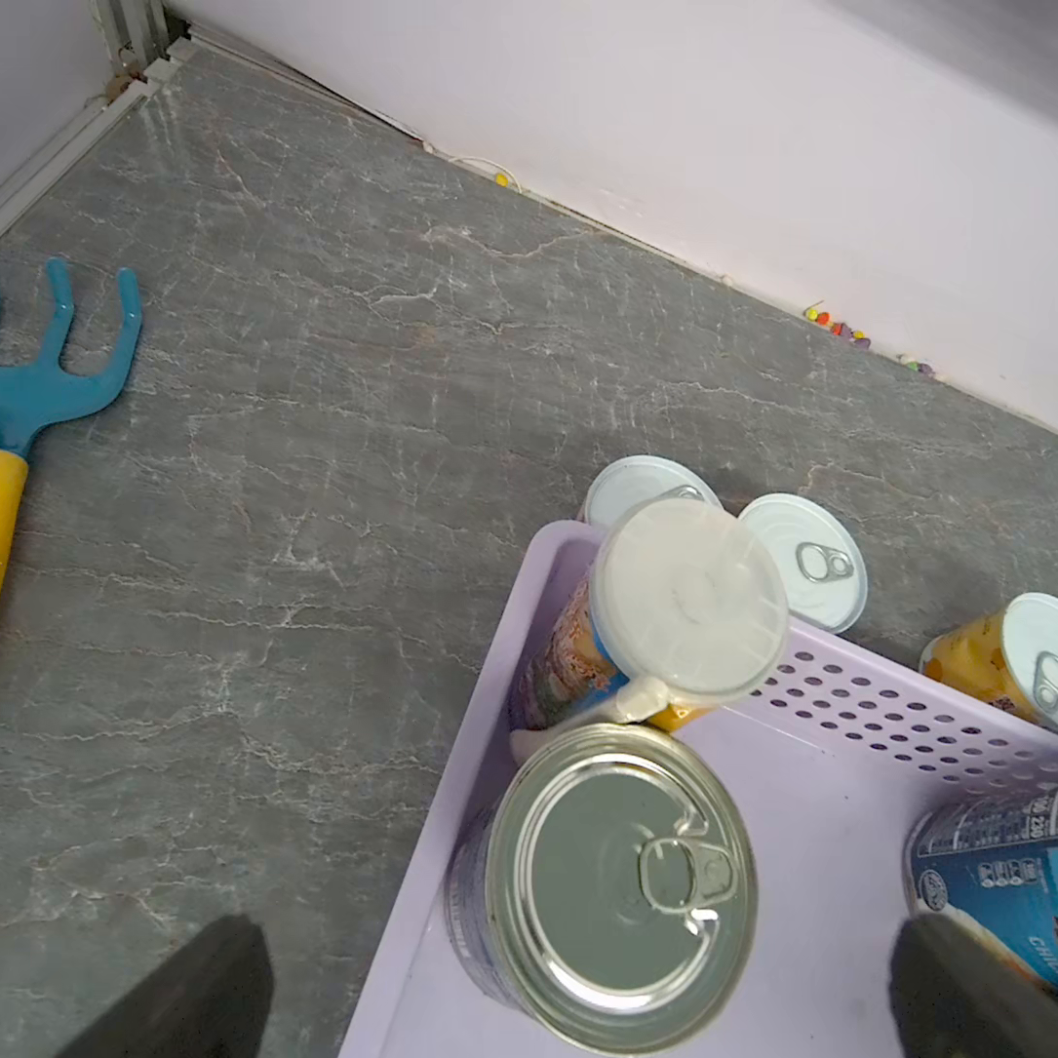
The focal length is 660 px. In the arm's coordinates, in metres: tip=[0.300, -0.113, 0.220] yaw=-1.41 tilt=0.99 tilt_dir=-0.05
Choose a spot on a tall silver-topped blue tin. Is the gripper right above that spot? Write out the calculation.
Tall silver-topped blue tin: at (621, 880)
Where the gripper would land: (422, 950)
Offset right in the picture ≈ 0.043 m
Offset up in the picture ≈ 0.017 m
Picture right, in the arm's axes = (cos(yaw), sin(yaw)) = (cos(-1.41), sin(-1.41)) = (0.160, -0.987)
Picture up, in the arm's axes = (-sin(yaw), cos(yaw)) = (0.987, 0.160)
Move = offset right × picture right + offset up × picture up = 0.043 × (0.160, -0.987) + 0.017 × (0.987, 0.160) = (0.024, -0.040) m
New position = tip + move = (0.300, -0.113) + (0.024, -0.040) = (0.324, -0.153) m
Length of the move = √(0.024² + (-0.040)²) = 0.047 m
Lined up (within 0.02 m)? 0.047 ≥ 0.02, so no
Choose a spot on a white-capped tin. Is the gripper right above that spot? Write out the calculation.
White-capped tin: at (689, 597)
Where the gripper would land: (422, 950)
Offset right in the picture ≈ 0.058 m
Offset up in the picture ≈ 0.091 m
Picture right, in the arm's axes = (cos(yaw), sin(yaw)) = (cos(-1.41), sin(-1.41)) = (0.160, -0.987)
Picture up, in the arm's axes = (-sin(yaw), cos(yaw)) = (0.987, 0.160)
Move = offset right × picture right + offset up × picture up = 0.058 × (0.160, -0.987) + 0.091 × (0.987, 0.160) = (0.099, -0.043) m
New position = tip + move = (0.300, -0.113) + (0.099, -0.043) = (0.399, -0.156) m
Length of the move = √(0.099² + (-0.043)²) = 0.108 m
Lined up (within 0.02 m)? 0.108 ≥ 0.02, so no
